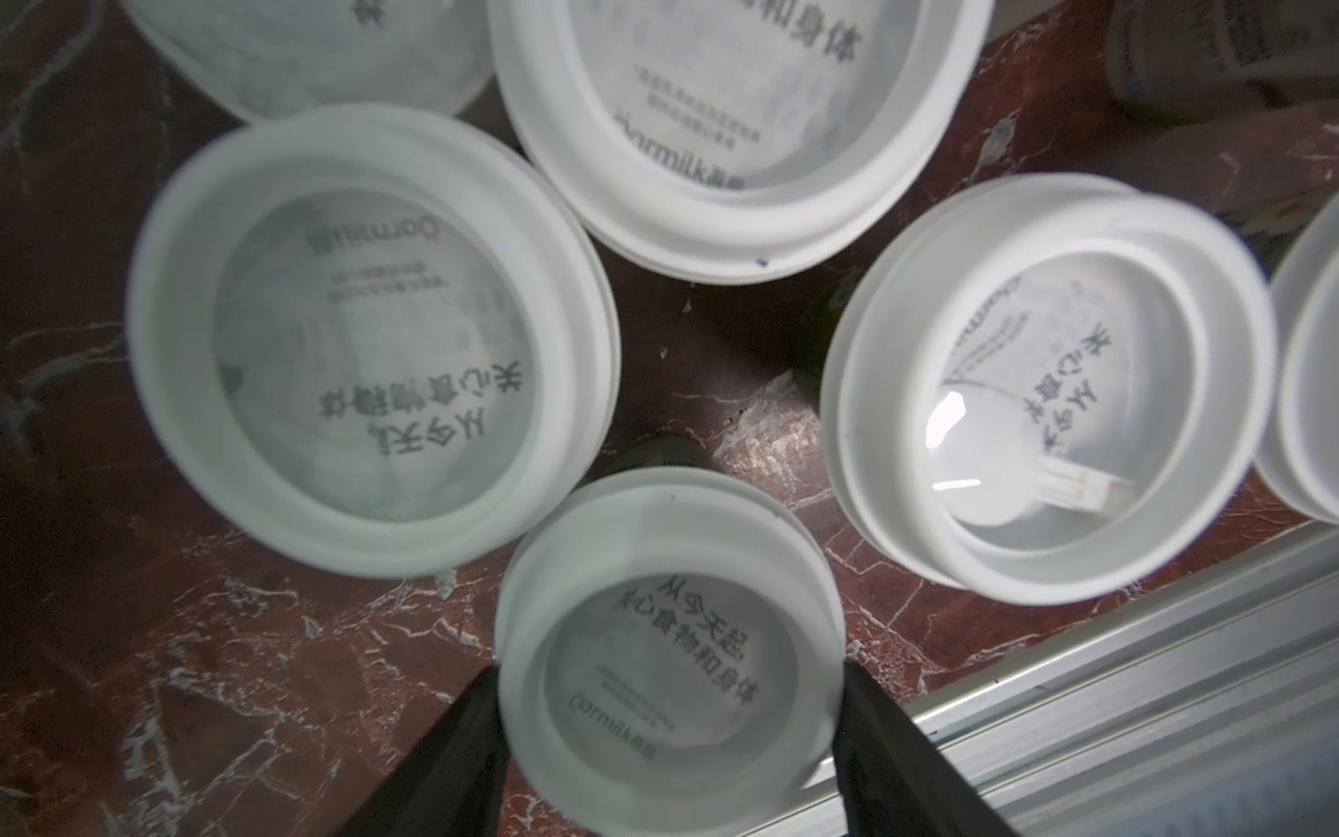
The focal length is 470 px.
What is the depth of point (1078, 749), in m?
0.195
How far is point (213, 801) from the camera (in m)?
0.183
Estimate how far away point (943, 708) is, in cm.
18.8
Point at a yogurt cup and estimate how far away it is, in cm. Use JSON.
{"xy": [374, 323], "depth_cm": 7.7}
